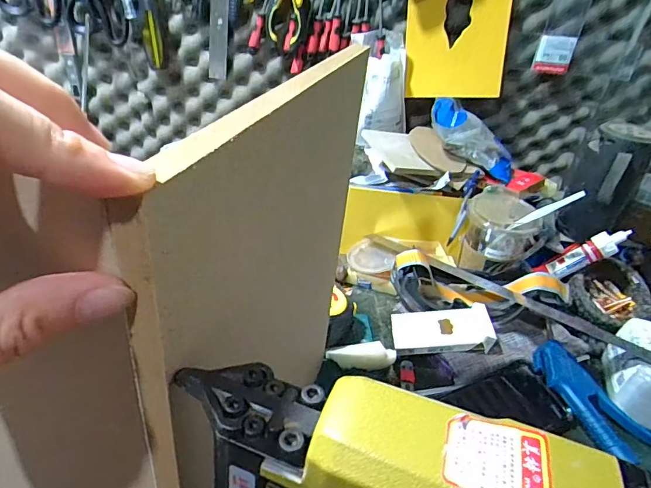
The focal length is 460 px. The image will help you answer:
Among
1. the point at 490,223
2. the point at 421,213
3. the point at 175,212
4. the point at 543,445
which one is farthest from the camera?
the point at 421,213

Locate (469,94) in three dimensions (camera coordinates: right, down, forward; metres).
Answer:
(0.212, -0.220, 0.673)

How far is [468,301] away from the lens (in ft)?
1.888

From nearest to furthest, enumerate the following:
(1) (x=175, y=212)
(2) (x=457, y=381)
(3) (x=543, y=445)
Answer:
(3) (x=543, y=445) < (1) (x=175, y=212) < (2) (x=457, y=381)

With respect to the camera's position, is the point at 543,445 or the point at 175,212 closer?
the point at 543,445

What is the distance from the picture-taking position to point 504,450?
134mm

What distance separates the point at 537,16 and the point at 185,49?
0.508 metres

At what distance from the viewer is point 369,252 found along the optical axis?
25.43 inches

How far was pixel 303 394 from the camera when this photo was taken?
15.9cm

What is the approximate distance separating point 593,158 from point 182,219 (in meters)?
0.499

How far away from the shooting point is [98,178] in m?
0.110

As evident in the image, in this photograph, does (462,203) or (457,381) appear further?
(462,203)

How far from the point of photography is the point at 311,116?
38.0cm

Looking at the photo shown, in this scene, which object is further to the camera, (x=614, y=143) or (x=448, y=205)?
(x=448, y=205)

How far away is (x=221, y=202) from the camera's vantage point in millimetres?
424

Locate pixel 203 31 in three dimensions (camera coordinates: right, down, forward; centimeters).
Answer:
(-17.7, -30.9, 66.6)

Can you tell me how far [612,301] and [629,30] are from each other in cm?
38.0

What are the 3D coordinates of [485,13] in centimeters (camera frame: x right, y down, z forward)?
(21.8, -31.4, 62.3)

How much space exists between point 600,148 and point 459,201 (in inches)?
7.00

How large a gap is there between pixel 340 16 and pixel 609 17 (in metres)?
0.373

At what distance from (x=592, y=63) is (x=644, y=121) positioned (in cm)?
14.2

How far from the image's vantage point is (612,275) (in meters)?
0.661

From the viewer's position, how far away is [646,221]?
0.599 metres
